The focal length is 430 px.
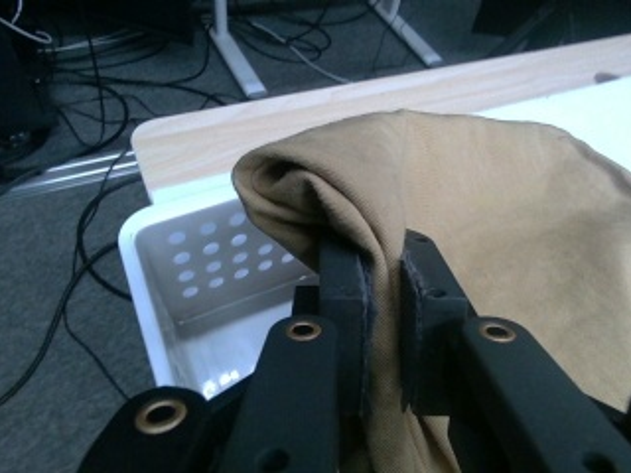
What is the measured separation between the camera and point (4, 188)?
43.55 inches

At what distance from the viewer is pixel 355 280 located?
0.265ft

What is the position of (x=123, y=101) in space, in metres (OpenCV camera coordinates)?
(-0.587, -0.414, 1.335)

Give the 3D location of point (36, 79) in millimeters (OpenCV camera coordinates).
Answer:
(-738, -416, 1162)

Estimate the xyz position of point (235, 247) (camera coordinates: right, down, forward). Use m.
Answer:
(-0.041, 0.006, 0.227)

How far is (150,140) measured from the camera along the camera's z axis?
1.180ft

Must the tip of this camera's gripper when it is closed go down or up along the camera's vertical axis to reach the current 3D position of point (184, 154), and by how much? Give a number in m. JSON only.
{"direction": "up", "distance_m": 0.074}

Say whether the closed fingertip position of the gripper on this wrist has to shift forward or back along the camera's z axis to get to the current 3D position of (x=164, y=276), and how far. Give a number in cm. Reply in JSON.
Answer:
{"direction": "forward", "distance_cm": 10.3}

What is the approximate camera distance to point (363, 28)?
5.679 ft

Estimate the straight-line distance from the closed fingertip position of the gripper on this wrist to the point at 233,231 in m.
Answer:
0.120

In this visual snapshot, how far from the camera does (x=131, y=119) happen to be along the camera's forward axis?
129.9 cm

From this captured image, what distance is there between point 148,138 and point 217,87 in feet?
3.798

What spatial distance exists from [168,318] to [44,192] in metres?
1.109

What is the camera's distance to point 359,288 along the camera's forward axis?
0.257ft

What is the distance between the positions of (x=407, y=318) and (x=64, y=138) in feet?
4.519

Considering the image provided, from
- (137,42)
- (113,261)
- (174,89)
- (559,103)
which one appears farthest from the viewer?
(137,42)

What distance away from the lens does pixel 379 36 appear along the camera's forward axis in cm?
171.5

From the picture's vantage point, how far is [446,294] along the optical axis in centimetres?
7.6

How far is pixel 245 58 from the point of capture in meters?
1.477

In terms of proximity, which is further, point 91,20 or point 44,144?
point 91,20

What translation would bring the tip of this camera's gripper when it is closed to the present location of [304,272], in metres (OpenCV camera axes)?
(-0.021, 0.016, 0.163)

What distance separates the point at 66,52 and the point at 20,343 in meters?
1.002

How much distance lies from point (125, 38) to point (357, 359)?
1.739 m

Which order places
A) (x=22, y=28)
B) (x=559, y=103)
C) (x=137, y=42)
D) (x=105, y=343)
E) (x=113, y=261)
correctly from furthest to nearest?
1. (x=137, y=42)
2. (x=22, y=28)
3. (x=113, y=261)
4. (x=105, y=343)
5. (x=559, y=103)

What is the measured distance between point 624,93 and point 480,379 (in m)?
0.548

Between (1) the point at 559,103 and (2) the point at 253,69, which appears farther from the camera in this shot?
(2) the point at 253,69

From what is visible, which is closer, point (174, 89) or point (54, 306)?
point (54, 306)
